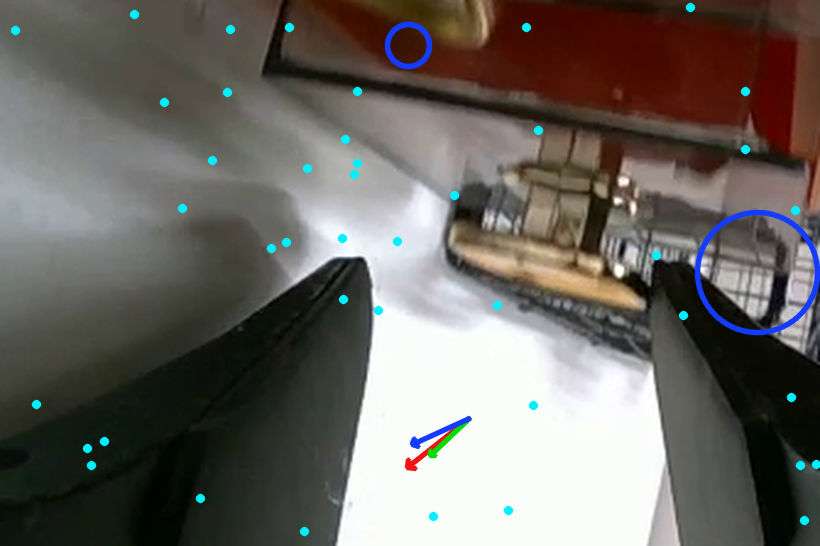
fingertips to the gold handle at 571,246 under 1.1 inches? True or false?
True.
